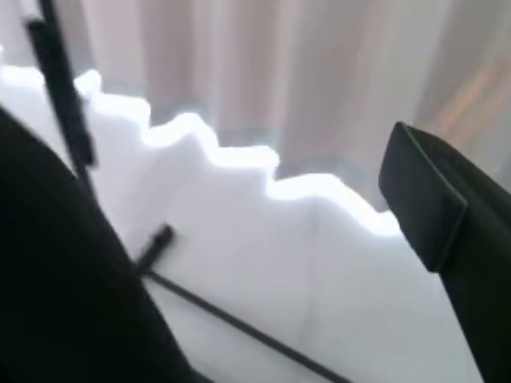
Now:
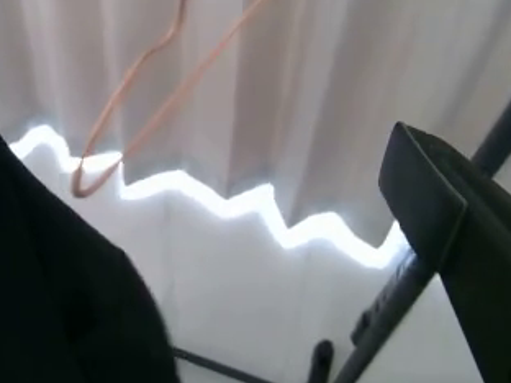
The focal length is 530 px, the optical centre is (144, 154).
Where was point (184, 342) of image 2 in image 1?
[322, 357]
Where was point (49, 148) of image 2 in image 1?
[196, 137]
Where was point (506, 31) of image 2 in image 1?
out of view
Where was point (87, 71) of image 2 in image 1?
[252, 64]
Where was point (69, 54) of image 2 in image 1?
[237, 46]
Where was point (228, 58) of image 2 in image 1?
[418, 64]
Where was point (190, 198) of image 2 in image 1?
[341, 207]
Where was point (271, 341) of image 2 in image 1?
[420, 373]
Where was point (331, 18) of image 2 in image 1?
out of view
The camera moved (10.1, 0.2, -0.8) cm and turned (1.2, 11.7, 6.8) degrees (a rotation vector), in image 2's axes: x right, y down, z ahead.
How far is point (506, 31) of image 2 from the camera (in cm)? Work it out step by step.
Same point in image 1: out of view, so can't triangulate
Depth ≈ 73.7 cm
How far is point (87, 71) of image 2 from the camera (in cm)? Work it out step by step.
Same point in image 1: (252, 64)
Lens distortion: small
With the camera's turn undone = (252, 64) rotated by (-1.2, -11.7, -6.8) degrees = (132, 71)
Parallax in x = 132 - 87 = 45 px
Pixels from centre = 132 - 144 = -12 px
Depth = (focal length × move right - pixels from centre × move ahead) / parallax = (530 × 10.1 - (-12) × (-0.8)) / 45 = (5353 - 9.6) / 45 = 5343.4 / 45 = 118.7 cm
